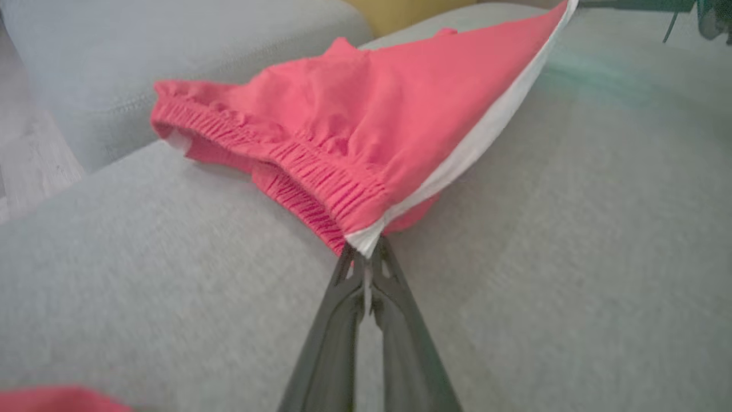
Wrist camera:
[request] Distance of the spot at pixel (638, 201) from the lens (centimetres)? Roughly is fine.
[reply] The depth is 17 cm.
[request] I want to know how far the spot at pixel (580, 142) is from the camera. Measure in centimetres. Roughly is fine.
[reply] It's roughly 20 cm from the lens.
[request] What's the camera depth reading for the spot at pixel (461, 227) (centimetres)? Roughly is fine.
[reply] 15 cm or so.
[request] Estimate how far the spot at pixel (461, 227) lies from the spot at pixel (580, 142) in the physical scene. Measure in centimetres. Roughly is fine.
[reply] Around 13 cm.
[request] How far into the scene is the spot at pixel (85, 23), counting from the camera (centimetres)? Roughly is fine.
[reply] That's 46 cm.
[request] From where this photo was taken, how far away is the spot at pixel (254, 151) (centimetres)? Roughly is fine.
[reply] About 14 cm from the camera.
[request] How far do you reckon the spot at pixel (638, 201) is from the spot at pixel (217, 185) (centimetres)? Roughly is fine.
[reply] roughly 27 cm
